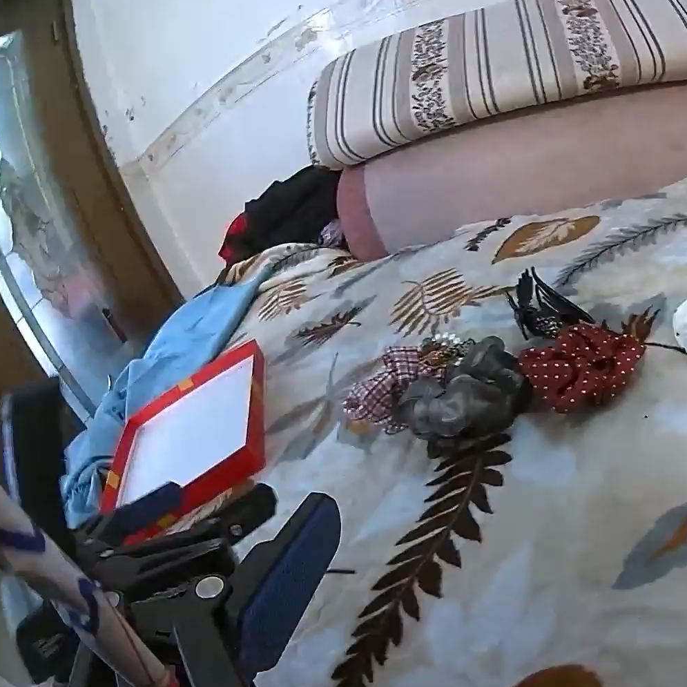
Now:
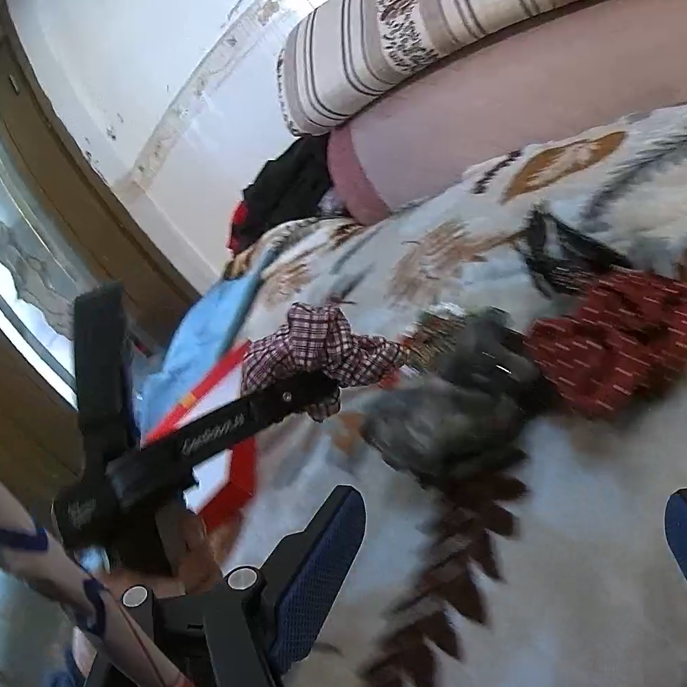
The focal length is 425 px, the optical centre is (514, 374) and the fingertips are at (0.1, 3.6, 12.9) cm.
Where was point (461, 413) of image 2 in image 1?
[481, 397]
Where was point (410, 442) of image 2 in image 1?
[442, 418]
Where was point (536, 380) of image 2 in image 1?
[525, 386]
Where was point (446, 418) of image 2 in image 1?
[471, 399]
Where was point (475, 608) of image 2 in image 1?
[471, 531]
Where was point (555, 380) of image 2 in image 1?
[538, 387]
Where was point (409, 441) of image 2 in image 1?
[442, 417]
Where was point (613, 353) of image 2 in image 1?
[579, 372]
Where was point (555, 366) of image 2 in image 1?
[538, 378]
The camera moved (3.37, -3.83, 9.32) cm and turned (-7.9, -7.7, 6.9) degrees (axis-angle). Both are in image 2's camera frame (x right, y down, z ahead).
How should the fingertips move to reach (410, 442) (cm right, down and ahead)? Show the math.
Match in image 1: (442, 418)
Lens distortion: small
With the camera's turn undone = (442, 418) rotated by (7.9, 7.7, -6.9) degrees = (502, 364)
Shift in x = 502 - 410 = 92 px
Pixels from centre = 502 - 514 = -12 px
Depth = (focal length · move right - pixels from centre · move ahead) / shift = (425 · 3.37 - (-12) · 9.32) / 92 = (1432.25 - (-111.84)) / 92 = 1544.09 / 92 = 16.8 cm
Right of the camera ≈ -4.2 cm
Down from the camera ≈ 2.8 cm
From the fingertips = (right, down, depth) - fingertips = (-4.2, 2.8, 16.8) - (0.1, 3.6, 12.9) = (-4.3, -0.8, 3.9) cm
Would the fingertips close on that exact spot? no
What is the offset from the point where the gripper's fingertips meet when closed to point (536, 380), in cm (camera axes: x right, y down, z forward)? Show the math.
Match in image 1: (525, 386)
Lens distortion: small
With the camera's turn undone = (525, 386) rotated by (7.9, 7.7, -6.9) degrees = (581, 322)
Shift in y = 322 - 380 = -58 px
Pixels from centre = 322 - 374 = -52 px
Depth = (focal length · move down - pixels from centre · move ahead) / shift = (425 · (-3.83) - (-52) · 9.32) / (-58) = (-1627.75 - (-484.64)) / (-58) = -1143.11 / (-58) = 19.7 cm
Right of the camera = (x - centre x) · depth / focal length = (536 - 514) · 19.7 / 425 = 1.0 cm
Down from the camera = (y - centre y) · depth / focal length = (380 - 374) · 19.7 / 425 = 0.3 cm
From the fingertips = (right, down, depth) - fingertips = (1.0, 0.3, 19.7) - (0.1, 3.6, 12.9) = (0.9, -3.3, 6.8) cm
Would the fingertips close on that exact spot? no
